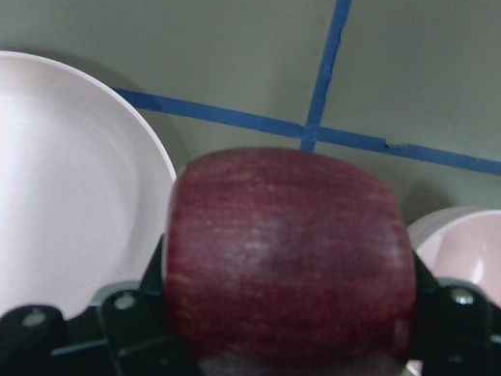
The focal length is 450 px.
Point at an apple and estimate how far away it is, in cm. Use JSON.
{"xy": [290, 281], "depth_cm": 11.0}
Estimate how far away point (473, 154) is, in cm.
31.8
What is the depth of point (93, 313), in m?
0.103
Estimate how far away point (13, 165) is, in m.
0.266
